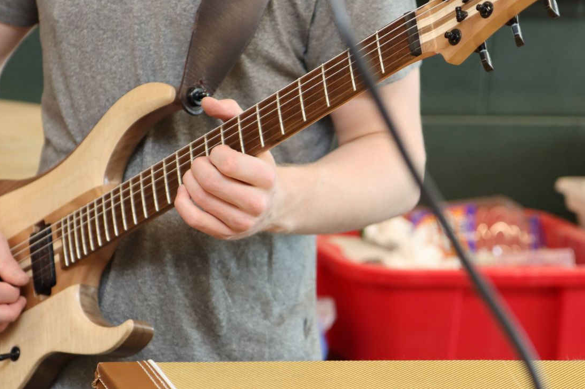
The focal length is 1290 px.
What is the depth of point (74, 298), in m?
1.696
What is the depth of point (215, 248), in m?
1.702
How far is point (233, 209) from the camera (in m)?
1.465
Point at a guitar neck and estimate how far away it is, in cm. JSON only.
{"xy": [242, 137], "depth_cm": 151.4}
